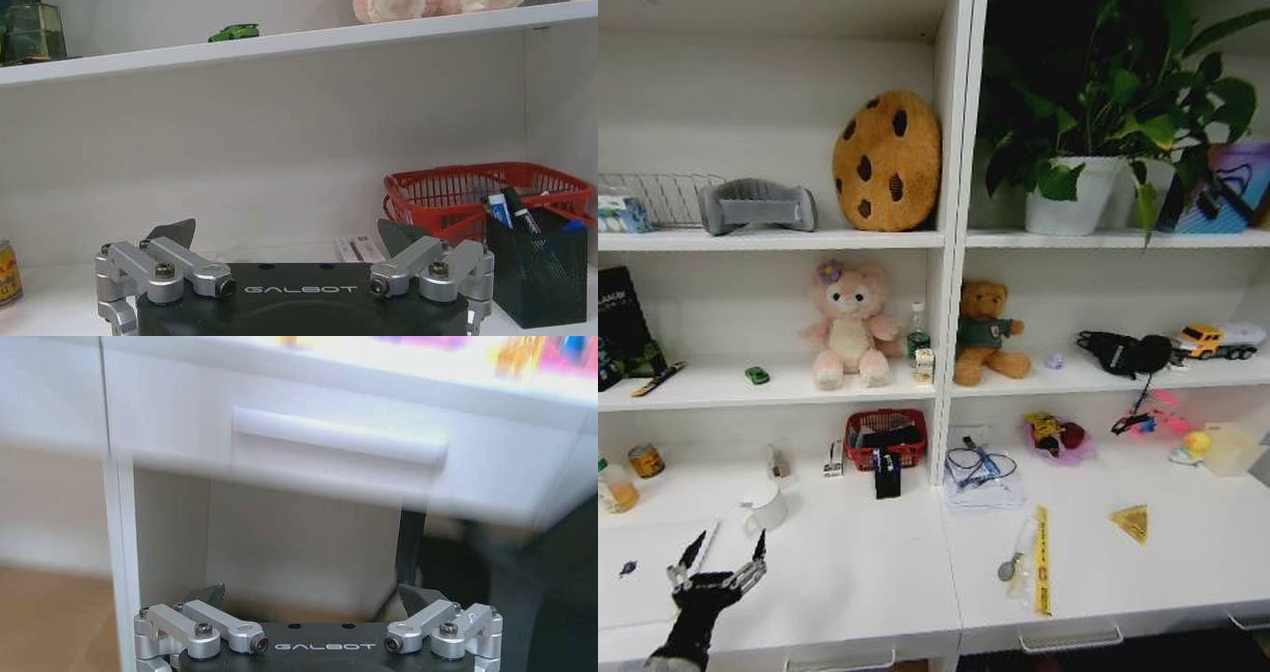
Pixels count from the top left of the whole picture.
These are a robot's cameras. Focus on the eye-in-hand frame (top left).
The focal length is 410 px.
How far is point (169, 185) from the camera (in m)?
0.712
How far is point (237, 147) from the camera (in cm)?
69.6
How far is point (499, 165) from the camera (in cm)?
67.0
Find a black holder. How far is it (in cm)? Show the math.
Position in the image: (535, 268)
Edge pixels: (534, 210), (546, 326)
Size in the image = √((546 − 534)² + (326 − 210)²) = 117 px
True size ≈ 12.8 cm
Depth = focal length × true size ÷ size in the image = 410 × 12.8 ÷ 117 = 44.9 cm
